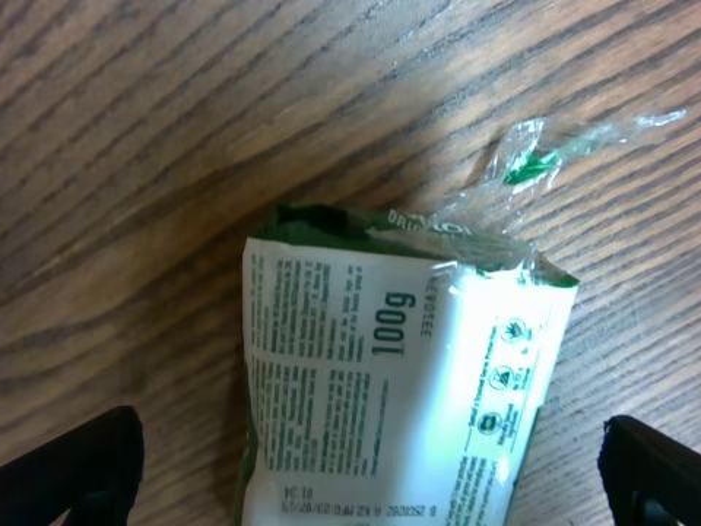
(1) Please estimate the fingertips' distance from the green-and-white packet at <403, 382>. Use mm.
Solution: Distance is 23 mm.
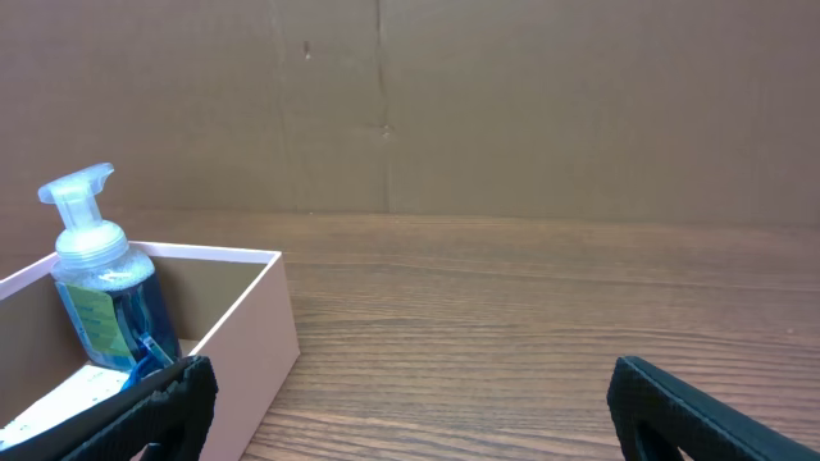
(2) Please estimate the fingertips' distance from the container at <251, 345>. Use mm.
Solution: Distance is 220 mm.
